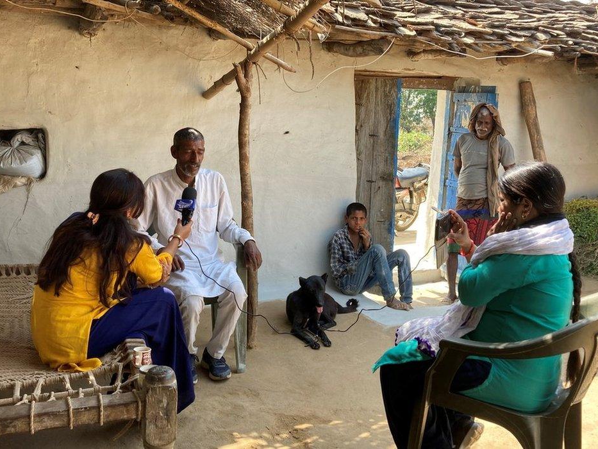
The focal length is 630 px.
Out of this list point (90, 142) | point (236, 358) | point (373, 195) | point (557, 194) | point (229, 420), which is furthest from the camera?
point (373, 195)

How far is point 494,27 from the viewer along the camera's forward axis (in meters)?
6.34

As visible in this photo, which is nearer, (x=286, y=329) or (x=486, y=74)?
(x=286, y=329)

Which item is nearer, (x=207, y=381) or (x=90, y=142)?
(x=207, y=381)

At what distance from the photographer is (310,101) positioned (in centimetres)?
596

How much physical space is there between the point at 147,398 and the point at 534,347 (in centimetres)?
152

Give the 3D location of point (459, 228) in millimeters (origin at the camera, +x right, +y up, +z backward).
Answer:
(781, -20, -3061)

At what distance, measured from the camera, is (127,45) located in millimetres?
5100

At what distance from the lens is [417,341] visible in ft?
8.97

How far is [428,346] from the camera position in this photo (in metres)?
2.68

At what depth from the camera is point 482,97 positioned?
23.0 ft

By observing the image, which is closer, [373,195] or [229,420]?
[229,420]

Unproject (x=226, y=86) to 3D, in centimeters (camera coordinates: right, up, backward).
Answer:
(-61, 116, -532)

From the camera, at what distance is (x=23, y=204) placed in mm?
4949

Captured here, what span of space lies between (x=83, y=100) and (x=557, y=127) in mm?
5555

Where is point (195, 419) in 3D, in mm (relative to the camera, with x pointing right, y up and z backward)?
(-590, -1115, -3606)

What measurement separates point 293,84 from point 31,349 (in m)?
3.46

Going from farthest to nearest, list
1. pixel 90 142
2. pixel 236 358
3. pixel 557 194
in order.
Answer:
pixel 90 142
pixel 236 358
pixel 557 194

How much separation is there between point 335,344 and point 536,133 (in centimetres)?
398

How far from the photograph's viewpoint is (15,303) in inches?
155

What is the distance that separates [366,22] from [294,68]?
2.58 feet

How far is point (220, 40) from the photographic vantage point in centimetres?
543

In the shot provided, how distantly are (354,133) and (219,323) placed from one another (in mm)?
2880
